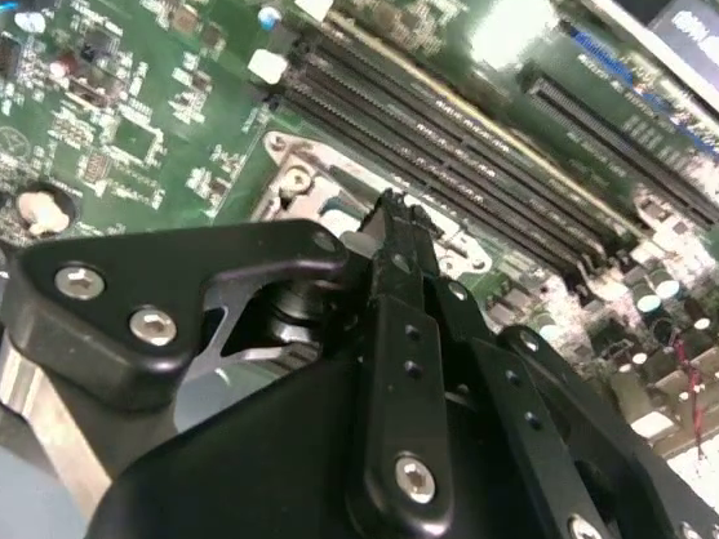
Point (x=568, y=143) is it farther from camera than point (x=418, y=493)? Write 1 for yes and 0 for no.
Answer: 1
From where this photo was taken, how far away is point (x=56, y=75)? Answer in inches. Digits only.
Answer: 6.4
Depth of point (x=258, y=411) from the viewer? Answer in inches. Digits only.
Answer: 2.8
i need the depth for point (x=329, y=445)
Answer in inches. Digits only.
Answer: 2.8
